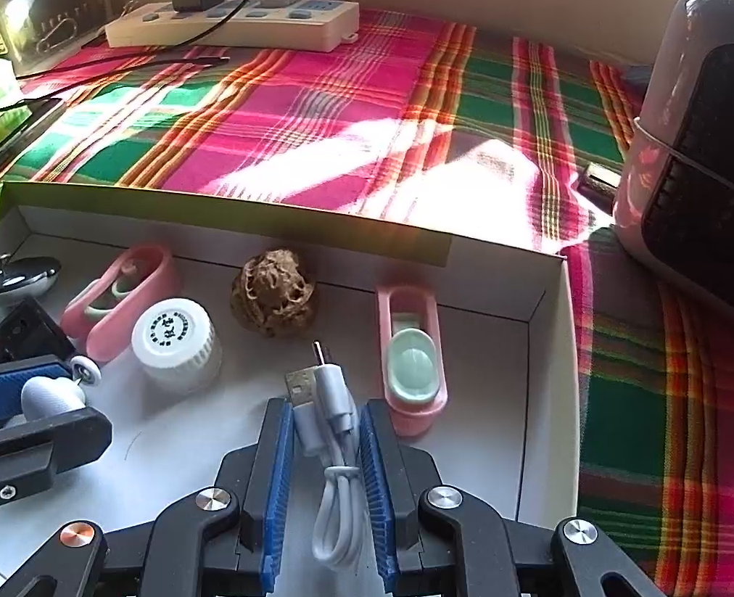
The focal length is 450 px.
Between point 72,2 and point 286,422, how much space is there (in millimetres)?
578

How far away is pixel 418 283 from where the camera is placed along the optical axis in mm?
150

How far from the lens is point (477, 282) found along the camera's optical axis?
5.73 inches

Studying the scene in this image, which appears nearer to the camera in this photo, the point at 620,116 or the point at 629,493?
the point at 629,493

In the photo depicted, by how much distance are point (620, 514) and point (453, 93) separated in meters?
0.260

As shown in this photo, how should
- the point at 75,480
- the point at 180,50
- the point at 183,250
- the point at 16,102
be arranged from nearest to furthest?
the point at 75,480, the point at 183,250, the point at 16,102, the point at 180,50

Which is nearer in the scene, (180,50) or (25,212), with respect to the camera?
(25,212)

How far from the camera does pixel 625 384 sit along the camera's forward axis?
5.72 inches

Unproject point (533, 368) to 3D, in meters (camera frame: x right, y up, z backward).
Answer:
(0.056, -0.023, -0.142)

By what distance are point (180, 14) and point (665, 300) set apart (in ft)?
1.431

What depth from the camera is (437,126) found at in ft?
0.784

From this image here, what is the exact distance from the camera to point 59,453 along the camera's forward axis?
0.318 ft

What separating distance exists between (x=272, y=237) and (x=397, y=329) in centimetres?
5.5

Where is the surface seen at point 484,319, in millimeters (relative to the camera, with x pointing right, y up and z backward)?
(42, -7, -157)

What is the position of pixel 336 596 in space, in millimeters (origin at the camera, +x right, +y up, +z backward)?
(-6, -81, -101)

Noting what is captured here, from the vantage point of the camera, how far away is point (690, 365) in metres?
0.148

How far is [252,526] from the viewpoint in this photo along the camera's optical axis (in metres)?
0.072

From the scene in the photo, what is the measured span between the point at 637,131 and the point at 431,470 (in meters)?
0.159

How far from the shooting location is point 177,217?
15.2cm

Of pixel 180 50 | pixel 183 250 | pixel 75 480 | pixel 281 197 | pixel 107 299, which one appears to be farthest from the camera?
pixel 180 50

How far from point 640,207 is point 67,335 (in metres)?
0.230

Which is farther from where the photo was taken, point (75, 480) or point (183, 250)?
point (183, 250)

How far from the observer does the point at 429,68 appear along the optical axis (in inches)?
11.74
